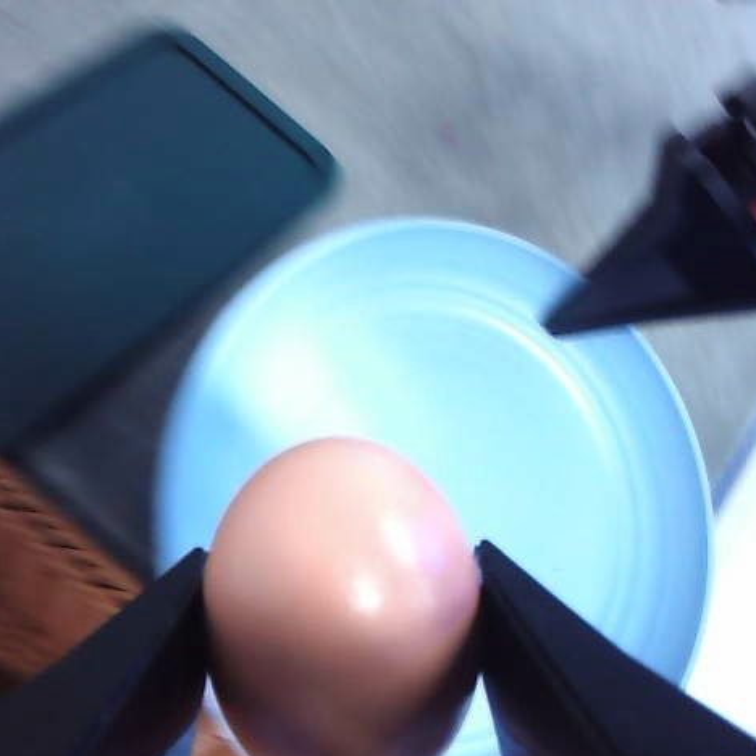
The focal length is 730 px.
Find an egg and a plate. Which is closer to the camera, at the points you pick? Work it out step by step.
Egg: at (341, 577), depth ≈ 9.2 cm
Plate: at (394, 331), depth ≈ 27.6 cm
Compare the depths: 9.2 < 27.6
Closer to the camera: egg
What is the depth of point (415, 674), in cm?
9.0
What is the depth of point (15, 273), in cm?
37.7
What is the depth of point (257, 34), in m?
0.476
